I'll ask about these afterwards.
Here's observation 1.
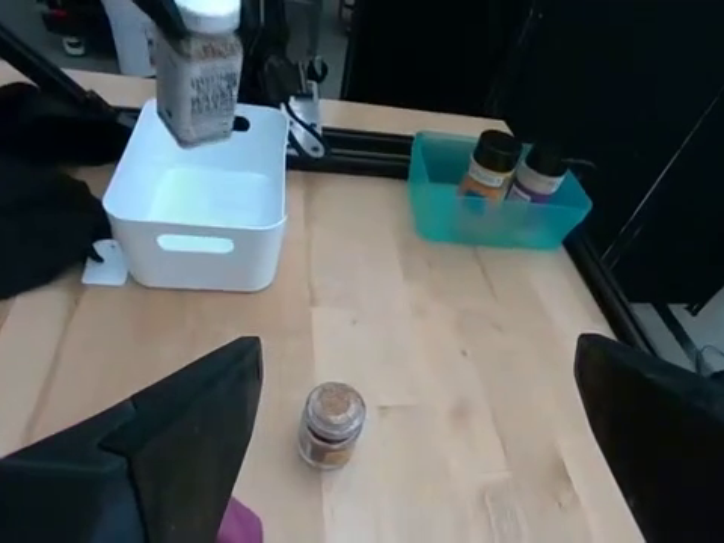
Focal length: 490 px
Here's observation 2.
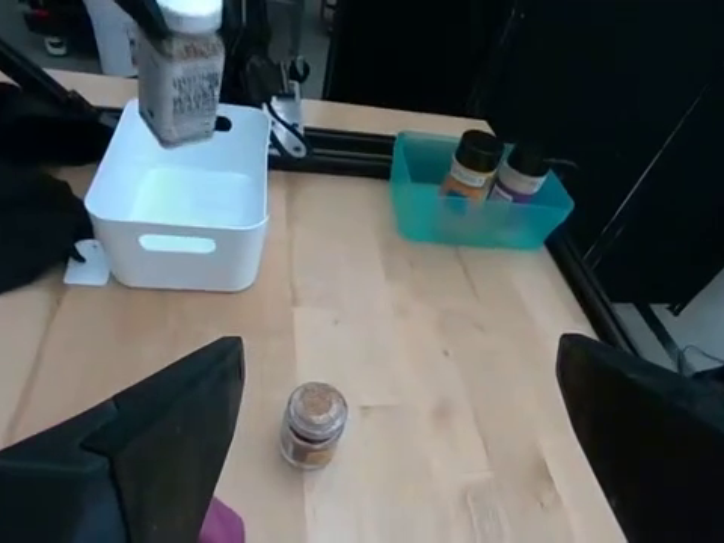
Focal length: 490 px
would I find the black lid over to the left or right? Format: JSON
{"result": "right"}

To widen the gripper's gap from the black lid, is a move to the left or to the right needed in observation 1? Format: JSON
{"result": "left"}

